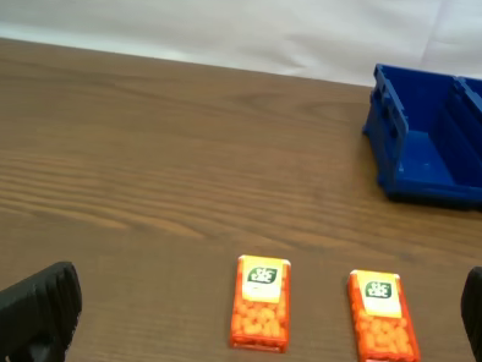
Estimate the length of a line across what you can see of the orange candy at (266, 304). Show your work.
True span ≈ 3.6 cm
Endpoints: (234, 301), (288, 306)
Apparent span = √((288 - 234)² + (306 - 301)²) = 54 px
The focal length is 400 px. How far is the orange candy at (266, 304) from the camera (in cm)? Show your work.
Depth = focal length · true span / apparent span = 400 · 3.6 / 54 = 26.7 cm
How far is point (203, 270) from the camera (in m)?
0.293
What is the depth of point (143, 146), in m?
0.414
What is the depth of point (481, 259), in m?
0.333
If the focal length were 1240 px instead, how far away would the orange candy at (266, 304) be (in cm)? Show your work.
Depth = focal length · true span / apparent span = 1240 · 3.6 / 54 = 82.7 cm
